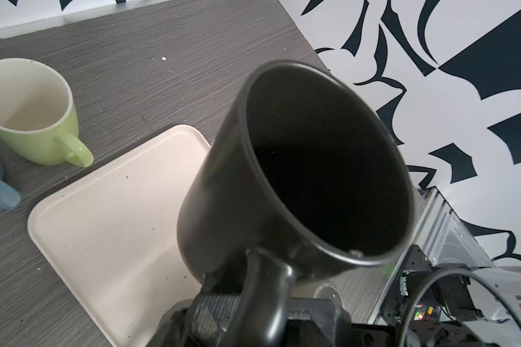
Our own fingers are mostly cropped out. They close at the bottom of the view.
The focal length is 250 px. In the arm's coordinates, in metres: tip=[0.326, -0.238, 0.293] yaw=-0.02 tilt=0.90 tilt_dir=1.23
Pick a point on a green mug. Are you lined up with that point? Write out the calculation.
Green mug: pixel (21, 101)
Spot straight below the gripper: (235, 338)
Offset right in the picture ≈ -0.188 m
Offset up in the picture ≈ 0.219 m
Picture right, in the arm's axes = (cos(yaw), sin(yaw)) = (cos(-0.02), sin(-0.02)) = (1.000, -0.020)
Picture up, in the arm's axes = (-sin(yaw), cos(yaw)) = (0.020, 1.000)
Move = offset right · picture right + offset up · picture up = -0.188 · (1.000, -0.020) + 0.219 · (0.020, 1.000) = (-0.184, 0.223) m
Target = tip + move = (0.326, -0.238) + (-0.184, 0.223) = (0.142, -0.015) m
Distance to move = √((-0.184)² + 0.223²) = 0.289 m
Lined up (within 0.02 m)? 0.289 ≥ 0.02, so no
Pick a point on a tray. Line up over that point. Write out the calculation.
Tray: pixel (102, 228)
Spot straight below the gripper: (235, 338)
Offset right in the picture ≈ -0.088 m
Offset up in the picture ≈ 0.099 m
Picture right, in the arm's axes = (cos(yaw), sin(yaw)) = (cos(-0.02), sin(-0.02)) = (1.000, -0.020)
Picture up, in the arm's axes = (-sin(yaw), cos(yaw)) = (0.020, 1.000)
Move = offset right · picture right + offset up · picture up = -0.088 · (1.000, -0.020) + 0.099 · (0.020, 1.000) = (-0.086, 0.101) m
Target = tip + move = (0.326, -0.238) + (-0.086, 0.101) = (0.240, -0.137) m
Distance to move = √((-0.086)² + 0.101²) = 0.133 m
Already lined up (within 0.02 m)? 0.133 ≥ 0.02, so no
